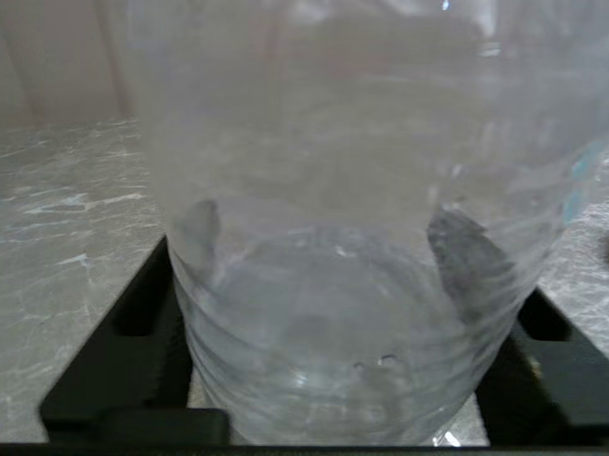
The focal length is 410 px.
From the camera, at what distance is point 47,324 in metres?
0.195

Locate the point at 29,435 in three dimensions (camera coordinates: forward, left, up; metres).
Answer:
(0.151, 0.105, -0.080)

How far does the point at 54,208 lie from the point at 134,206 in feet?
0.179

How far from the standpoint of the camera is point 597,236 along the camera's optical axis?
0.261 meters

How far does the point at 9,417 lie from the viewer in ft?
0.512

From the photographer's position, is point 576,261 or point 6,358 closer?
point 6,358

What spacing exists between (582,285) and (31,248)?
315 millimetres

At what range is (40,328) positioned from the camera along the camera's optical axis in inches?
7.57

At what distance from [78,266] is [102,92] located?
0.221m

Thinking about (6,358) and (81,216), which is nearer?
(6,358)

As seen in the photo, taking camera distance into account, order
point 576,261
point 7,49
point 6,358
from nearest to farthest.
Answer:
1. point 6,358
2. point 576,261
3. point 7,49

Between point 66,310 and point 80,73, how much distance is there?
9.95 inches

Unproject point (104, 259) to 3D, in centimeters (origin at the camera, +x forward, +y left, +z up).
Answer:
(23.5, 11.6, -1.8)

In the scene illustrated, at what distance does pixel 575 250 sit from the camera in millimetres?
248

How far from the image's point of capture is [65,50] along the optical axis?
13.62 inches

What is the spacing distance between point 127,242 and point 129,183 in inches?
2.96

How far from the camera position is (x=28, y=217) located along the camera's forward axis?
26.8cm

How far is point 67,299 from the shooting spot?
0.684ft

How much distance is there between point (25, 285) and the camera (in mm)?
216

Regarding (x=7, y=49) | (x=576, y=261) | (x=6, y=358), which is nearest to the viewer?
(x=6, y=358)

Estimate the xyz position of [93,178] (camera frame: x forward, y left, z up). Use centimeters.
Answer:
(31.3, 16.4, 3.8)

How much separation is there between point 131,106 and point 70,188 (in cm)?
13.6

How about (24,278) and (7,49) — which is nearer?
(24,278)
